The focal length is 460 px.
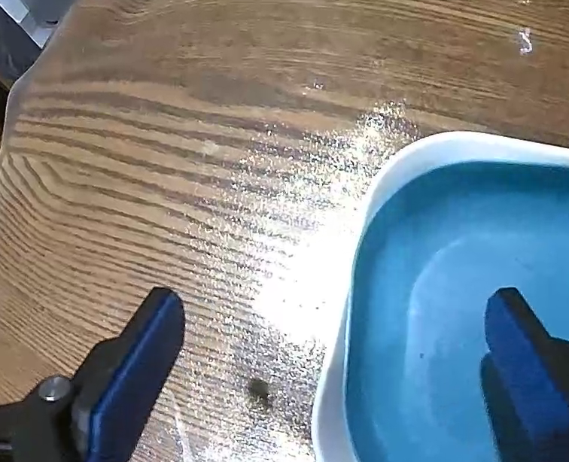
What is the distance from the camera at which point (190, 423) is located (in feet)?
0.580

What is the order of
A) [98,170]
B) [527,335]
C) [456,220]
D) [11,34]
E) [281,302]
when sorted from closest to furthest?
[527,335], [456,220], [281,302], [98,170], [11,34]

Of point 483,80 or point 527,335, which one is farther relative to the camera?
point 483,80

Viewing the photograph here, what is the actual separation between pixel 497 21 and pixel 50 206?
0.268m

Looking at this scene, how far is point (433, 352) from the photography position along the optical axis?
0.152m

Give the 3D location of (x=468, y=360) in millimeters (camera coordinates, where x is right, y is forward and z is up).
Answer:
(63, 148, -47)

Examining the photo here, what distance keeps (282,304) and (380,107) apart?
10.3 cm

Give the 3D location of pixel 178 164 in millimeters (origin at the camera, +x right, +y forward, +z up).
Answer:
(-53, 223, 32)

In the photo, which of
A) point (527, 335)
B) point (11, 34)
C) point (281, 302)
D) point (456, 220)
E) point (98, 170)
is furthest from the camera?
point (11, 34)

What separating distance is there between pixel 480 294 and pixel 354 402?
0.197 ft

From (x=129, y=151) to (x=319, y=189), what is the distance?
4.15 inches

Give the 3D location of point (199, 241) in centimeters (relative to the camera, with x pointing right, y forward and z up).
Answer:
(-3.8, 20.5, -0.5)

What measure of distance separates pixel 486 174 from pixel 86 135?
210 millimetres

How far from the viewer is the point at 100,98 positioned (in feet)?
0.830

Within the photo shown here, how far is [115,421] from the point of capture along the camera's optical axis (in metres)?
0.079

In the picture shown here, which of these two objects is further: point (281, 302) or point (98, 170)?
point (98, 170)

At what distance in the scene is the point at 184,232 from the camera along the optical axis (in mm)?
208

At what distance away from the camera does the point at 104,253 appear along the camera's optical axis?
21.3cm

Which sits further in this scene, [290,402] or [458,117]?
[458,117]

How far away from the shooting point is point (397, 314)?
0.513 ft

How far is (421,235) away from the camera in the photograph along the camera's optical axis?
162 mm

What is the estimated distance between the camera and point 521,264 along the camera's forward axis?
15.4 centimetres
